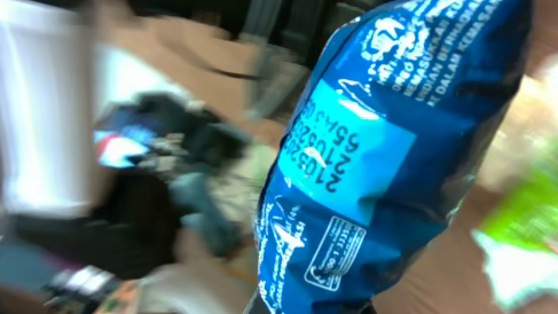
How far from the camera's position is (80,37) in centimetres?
27.3

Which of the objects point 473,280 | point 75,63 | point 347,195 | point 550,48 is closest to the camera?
point 347,195

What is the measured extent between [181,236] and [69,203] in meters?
0.11

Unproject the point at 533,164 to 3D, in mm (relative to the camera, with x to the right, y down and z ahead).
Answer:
(305, 9, 419)

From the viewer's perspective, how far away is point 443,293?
46.7 centimetres

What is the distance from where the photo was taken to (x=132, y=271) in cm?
36.9

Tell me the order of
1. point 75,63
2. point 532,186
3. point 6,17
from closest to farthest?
point 6,17
point 75,63
point 532,186

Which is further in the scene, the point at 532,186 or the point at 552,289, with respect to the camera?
the point at 532,186

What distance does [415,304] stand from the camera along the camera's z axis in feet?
1.62

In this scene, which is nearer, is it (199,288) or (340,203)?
(340,203)

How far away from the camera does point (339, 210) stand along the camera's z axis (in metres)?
0.06

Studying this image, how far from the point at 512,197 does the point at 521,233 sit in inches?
2.51

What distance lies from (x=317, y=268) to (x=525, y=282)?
39.1 centimetres

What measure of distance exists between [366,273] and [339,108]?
28 millimetres

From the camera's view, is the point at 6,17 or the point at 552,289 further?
the point at 552,289

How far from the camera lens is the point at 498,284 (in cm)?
38.1

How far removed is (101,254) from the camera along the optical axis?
35.8 cm

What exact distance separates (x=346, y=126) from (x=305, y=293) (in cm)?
3.0

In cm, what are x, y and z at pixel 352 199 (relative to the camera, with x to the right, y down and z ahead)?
(1.2, 0.7, 6.1)

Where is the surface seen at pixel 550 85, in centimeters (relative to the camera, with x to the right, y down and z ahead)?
(32.9, -8.7, 42.1)

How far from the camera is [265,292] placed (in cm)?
7.2

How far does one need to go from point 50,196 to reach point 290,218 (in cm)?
33.2

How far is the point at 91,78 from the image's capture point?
29.5cm
